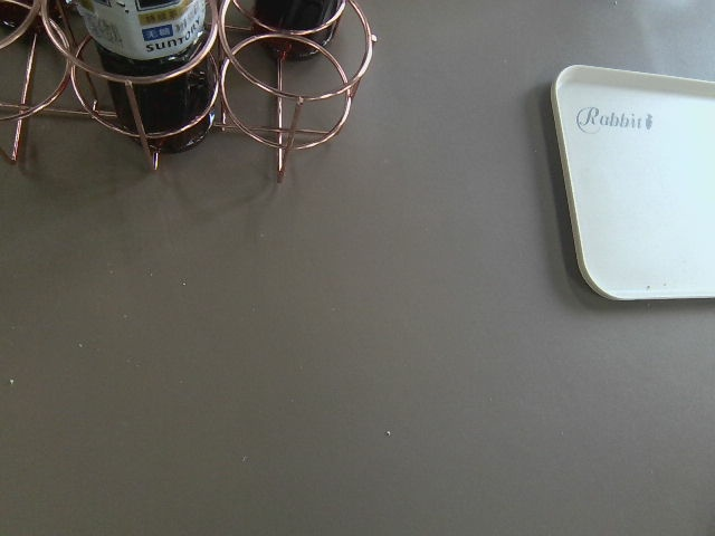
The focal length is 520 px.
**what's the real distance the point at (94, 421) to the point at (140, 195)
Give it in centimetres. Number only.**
15.0

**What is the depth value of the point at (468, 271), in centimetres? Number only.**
41.0

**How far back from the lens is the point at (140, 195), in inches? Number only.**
14.1

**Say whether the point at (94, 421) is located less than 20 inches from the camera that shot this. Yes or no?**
Yes

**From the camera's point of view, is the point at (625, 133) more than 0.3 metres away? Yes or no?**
Yes

